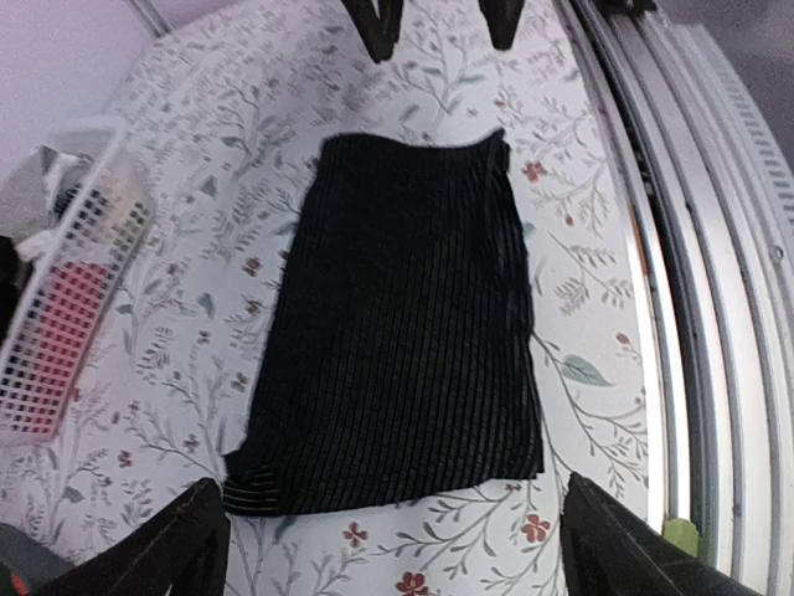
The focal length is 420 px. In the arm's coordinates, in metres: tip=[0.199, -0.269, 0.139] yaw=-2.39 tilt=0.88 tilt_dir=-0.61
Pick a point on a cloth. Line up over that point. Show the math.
Cloth: at (395, 396)
Going straight down, the gripper lands at: (455, 482)
Offset right in the picture ≈ -0.035 m
Offset up in the picture ≈ 0.050 m
Picture right, in the arm's axes = (cos(yaw), sin(yaw)) = (cos(-2.39), sin(-2.39)) = (-0.731, -0.683)
Picture up, in the arm's axes = (-sin(yaw), cos(yaw)) = (0.683, -0.731)
Move = offset right * picture right + offset up * picture up = -0.035 * (-0.731, -0.683) + 0.050 * (0.683, -0.731) = (0.060, -0.013) m
Goal = tip + move = (0.199, -0.269) + (0.060, -0.013) = (0.259, -0.282) m
Length of the move = sqrt(0.060^2 + (-0.013)^2) = 0.061 m
Lined up already (within 0.02 m)? 0.061 >= 0.02, so no
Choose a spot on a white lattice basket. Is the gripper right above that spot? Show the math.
White lattice basket: at (70, 288)
Going straight down, the gripper lands at: (455, 482)
Offset right in the picture ≈ -0.313 m
Offset up in the picture ≈ 0.130 m
Picture right, in the arm's axes = (cos(yaw), sin(yaw)) = (cos(-2.39), sin(-2.39)) = (-0.731, -0.683)
Picture up, in the arm's axes = (-sin(yaw), cos(yaw)) = (0.683, -0.731)
Move = offset right * picture right + offset up * picture up = -0.313 * (-0.731, -0.683) + 0.130 * (0.683, -0.731) = (0.318, 0.119) m
Goal = tip + move = (0.199, -0.269) + (0.318, 0.119) = (0.517, -0.150) m
Length of the move = sqrt(0.318^2 + 0.119^2) = 0.340 m
Lined up (within 0.02 m)? 0.340 >= 0.02, so no
